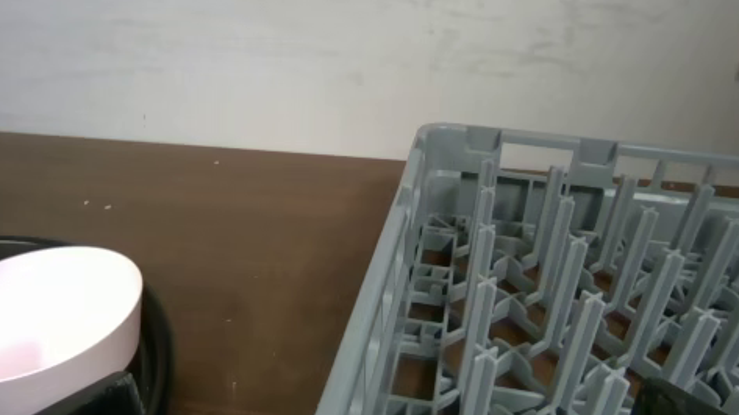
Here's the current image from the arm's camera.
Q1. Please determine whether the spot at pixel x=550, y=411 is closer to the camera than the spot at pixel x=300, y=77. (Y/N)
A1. Y

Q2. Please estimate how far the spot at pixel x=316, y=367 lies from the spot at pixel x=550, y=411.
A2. 14.6 centimetres

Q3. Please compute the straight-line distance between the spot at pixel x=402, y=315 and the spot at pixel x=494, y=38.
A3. 36.2 centimetres

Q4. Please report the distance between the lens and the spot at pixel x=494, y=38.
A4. 56.0 centimetres

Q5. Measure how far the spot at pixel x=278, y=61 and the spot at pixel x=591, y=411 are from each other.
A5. 50.7 centimetres

